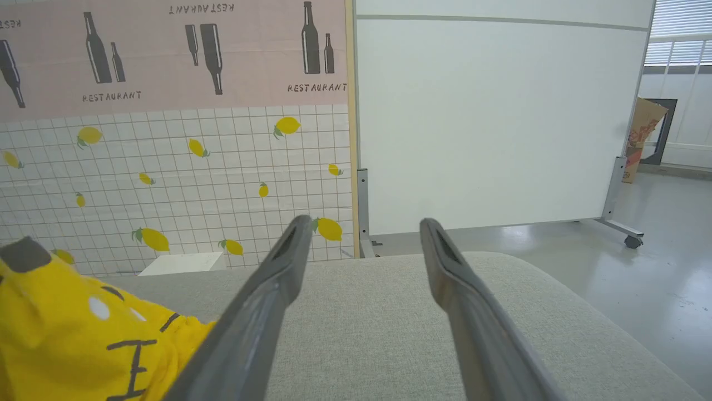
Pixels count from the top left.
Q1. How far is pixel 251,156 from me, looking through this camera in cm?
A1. Pixel 251,156 sits about 84.4 centimetres away.

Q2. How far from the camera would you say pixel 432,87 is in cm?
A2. Maybe 98.6 centimetres.

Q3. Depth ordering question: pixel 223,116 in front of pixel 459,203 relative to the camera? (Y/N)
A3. Y

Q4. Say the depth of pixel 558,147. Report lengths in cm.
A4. Close to 109.7 centimetres.

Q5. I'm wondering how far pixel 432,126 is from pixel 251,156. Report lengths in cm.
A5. Straight line: 65.8 centimetres.

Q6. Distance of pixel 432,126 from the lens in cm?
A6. Estimated at 103.2 centimetres.

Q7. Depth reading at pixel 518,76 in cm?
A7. About 99.6 centimetres from the camera.

